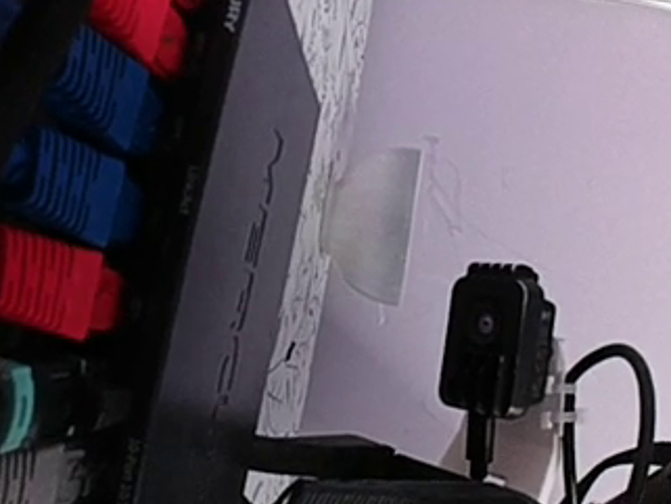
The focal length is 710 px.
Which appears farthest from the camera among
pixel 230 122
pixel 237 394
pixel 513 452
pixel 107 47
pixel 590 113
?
pixel 590 113

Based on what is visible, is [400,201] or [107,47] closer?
[107,47]

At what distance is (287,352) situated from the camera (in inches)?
17.43

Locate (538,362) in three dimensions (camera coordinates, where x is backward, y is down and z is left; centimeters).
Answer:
(-24.2, 3.9, -7.1)

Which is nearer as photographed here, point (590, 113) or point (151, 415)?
point (151, 415)

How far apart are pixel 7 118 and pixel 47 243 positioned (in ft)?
0.087

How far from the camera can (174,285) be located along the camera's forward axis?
10.9 cm

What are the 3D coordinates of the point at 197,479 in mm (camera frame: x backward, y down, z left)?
(-141, 48, 28)

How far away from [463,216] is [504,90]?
139mm

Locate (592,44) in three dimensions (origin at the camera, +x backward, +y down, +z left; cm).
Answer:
(-70.3, -21.5, -27.6)

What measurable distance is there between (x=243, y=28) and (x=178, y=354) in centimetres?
5.5

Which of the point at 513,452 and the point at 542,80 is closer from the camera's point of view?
the point at 513,452

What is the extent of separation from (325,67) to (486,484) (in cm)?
28.4

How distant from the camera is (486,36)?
711 mm

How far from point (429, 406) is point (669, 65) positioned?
1.437 feet

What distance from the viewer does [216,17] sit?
0.113 metres

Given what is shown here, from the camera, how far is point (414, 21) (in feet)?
2.356

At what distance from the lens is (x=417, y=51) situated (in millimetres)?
711

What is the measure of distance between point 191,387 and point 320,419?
531 mm

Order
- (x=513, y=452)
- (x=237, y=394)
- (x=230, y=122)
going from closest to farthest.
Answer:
1. (x=230, y=122)
2. (x=237, y=394)
3. (x=513, y=452)

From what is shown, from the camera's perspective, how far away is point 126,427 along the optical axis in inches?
4.14

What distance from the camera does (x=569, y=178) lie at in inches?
26.71

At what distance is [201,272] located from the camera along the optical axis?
0.119 m
